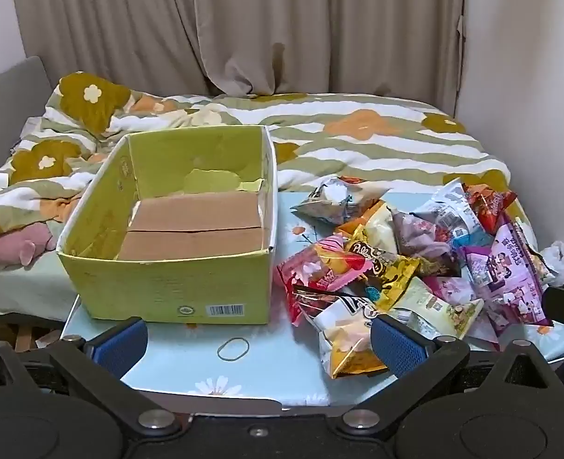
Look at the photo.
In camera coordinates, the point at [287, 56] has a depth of 1.398 metres.
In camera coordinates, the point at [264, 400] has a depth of 0.331 metres.
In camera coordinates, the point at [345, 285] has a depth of 0.422 metres.
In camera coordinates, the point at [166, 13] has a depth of 1.285 metres.
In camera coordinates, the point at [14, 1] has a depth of 1.047 metres.
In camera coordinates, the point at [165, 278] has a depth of 0.339 metres.
